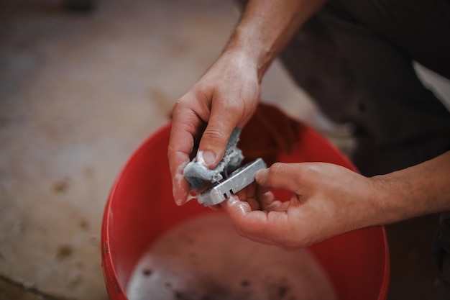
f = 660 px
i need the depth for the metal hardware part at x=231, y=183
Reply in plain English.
60 cm or so.

